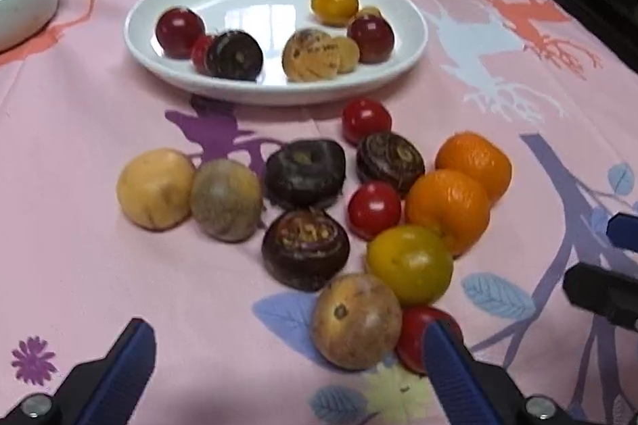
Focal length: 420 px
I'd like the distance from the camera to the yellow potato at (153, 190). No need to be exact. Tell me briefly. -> It's 204 mm away.
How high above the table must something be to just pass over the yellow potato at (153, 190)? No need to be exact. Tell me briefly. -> It reaches 26 mm.
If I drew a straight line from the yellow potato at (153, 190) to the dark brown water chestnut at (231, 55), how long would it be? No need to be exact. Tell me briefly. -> I get 117 mm.
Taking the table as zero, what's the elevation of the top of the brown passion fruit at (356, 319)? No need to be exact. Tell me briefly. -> Its top is 31 mm up.
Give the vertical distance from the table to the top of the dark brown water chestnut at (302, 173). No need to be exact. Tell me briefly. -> It reaches 19 mm.
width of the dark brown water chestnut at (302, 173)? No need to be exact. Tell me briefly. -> Roughly 43 mm.
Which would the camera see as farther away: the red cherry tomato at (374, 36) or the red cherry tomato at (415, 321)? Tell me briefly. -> Looks like the red cherry tomato at (374, 36).
